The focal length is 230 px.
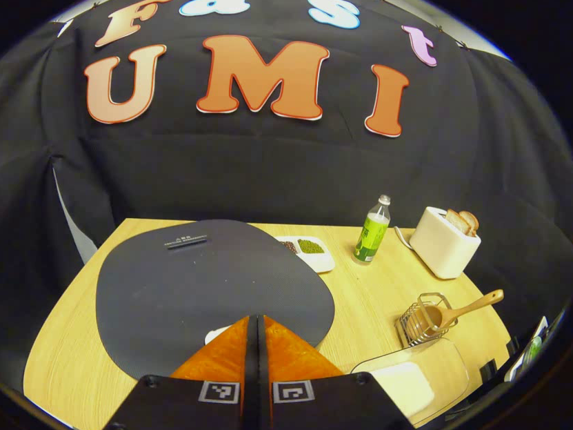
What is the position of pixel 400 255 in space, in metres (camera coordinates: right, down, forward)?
(0.361, 0.133, 0.611)

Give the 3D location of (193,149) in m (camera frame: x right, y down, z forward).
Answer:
(-0.264, -0.222, 0.575)

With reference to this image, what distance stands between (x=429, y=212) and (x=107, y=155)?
108.7 centimetres

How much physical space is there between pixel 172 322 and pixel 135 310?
0.132 ft

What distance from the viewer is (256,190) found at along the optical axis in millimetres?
661

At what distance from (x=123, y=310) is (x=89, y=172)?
0.860 meters

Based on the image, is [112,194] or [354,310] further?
[112,194]

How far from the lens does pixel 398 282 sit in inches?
19.10

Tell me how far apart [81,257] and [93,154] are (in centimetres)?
61.6

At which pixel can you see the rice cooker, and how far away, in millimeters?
(216,286), 193 millimeters

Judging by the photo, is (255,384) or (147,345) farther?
(147,345)

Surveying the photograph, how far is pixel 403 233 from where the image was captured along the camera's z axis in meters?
0.736

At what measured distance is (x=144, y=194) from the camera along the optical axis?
644mm

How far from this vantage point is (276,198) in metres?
0.679

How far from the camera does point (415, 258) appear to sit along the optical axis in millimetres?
603

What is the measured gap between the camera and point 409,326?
32.5cm

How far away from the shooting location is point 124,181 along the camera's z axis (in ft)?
2.002

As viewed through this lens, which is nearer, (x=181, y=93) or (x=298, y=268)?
(x=298, y=268)
